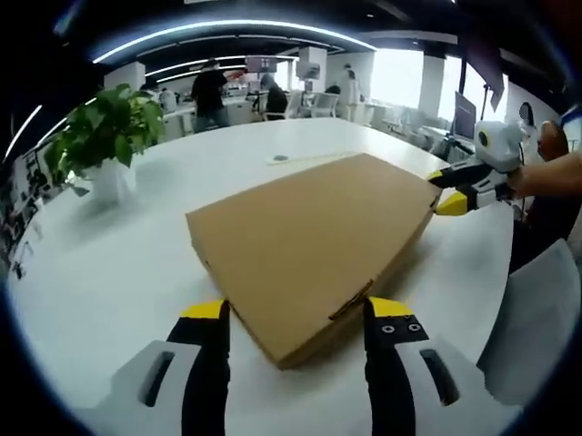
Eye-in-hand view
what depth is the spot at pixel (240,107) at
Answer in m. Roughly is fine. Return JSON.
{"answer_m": 2.6}

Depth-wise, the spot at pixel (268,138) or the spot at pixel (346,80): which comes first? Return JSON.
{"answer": "spot at pixel (268,138)"}

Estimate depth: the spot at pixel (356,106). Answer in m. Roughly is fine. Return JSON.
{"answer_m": 3.2}

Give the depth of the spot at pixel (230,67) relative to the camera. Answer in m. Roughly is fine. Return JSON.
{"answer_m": 4.5}

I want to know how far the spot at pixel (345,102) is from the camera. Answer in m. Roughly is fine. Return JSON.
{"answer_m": 2.9}

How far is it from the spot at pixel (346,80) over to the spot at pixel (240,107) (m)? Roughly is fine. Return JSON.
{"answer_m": 1.9}

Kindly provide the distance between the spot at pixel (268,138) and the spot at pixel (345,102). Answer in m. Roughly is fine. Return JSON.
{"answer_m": 3.0}

